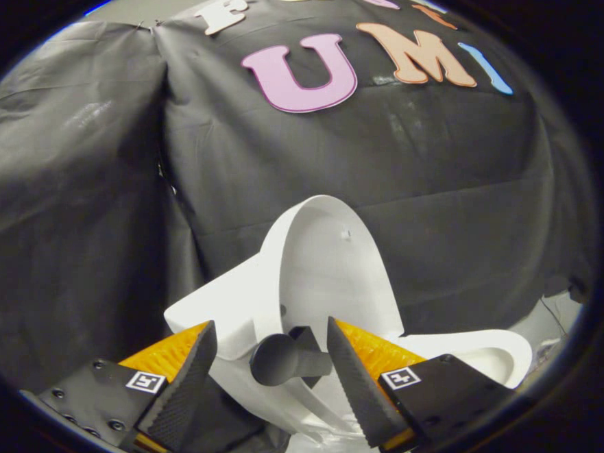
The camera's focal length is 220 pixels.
For this image, determine the depth of point (172, 222).
Answer:
51.8 cm
Farther one, point (122, 329) or point (155, 277)?
Answer:
point (155, 277)
Where along the depth axis is point (356, 225), counting from the camera?
Answer:
37.7 cm
Estimate the distance from the camera to the toilet lid at pixel (328, 270).
Answer:
34.0 cm
Are the camera and point (303, 141) more than 40 cm apart? Write 1 for yes and 0 for no.
Answer:
1
